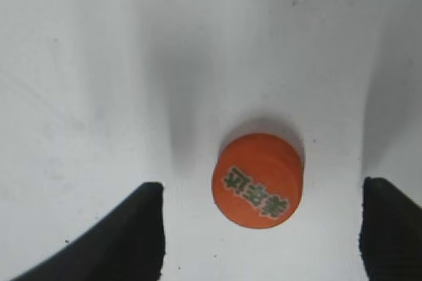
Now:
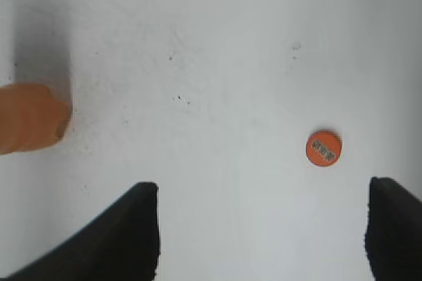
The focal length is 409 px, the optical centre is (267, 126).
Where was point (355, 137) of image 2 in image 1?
[337, 145]
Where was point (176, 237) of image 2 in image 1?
out of view
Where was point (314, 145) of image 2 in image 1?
[231, 182]
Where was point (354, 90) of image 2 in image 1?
[329, 21]
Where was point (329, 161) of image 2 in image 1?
[274, 217]
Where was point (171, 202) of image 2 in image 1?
out of view
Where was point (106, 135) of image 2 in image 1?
out of view
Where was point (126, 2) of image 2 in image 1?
out of view
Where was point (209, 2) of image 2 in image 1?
out of view
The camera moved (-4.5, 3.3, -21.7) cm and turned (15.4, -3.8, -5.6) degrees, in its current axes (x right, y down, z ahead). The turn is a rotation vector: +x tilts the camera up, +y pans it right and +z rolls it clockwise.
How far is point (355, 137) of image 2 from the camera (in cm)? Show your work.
Same point in image 1: (337, 145)
Lens distortion: small
Without the rotation = (337, 145) rotated by (-15.4, 3.8, 5.6) degrees = (362, 269)
Shift in y = 269 − 137 = 132 px
Pixels from centre = 269 − 126 = 143 px
Depth = (focal length × move down − pixels from centre × move ahead) ÷ shift = (409 × 3.3 − 143 × (-21.7)) ÷ 132 = (1349.7 − (-3103.1)) ÷ 132 = 4452.8 ÷ 132 = 33.7 cm
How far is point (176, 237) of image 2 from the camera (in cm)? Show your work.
Same point in image 1: out of view, so can't triangulate
Estimated depth ≈ 37.7 cm
